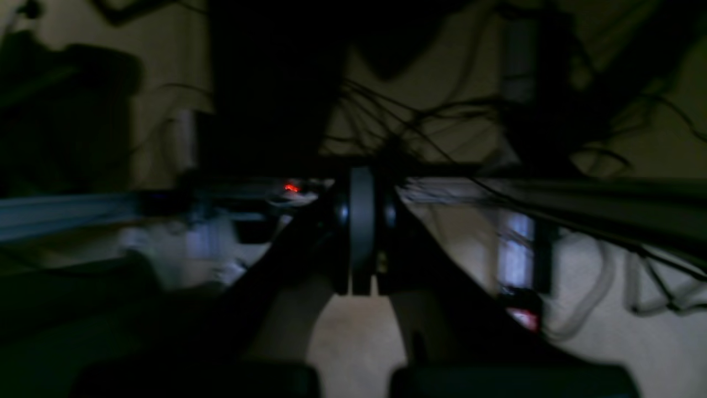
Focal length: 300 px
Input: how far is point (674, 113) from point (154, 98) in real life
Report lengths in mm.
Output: My estimate is 1052 millimetres.
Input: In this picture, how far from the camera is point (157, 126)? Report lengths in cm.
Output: Its depth is about 70.1 centimetres.
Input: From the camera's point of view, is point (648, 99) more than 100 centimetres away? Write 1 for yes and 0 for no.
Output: 0
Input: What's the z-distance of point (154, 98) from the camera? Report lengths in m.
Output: Around 0.694 metres.
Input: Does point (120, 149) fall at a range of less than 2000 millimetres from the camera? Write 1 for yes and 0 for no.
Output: 1
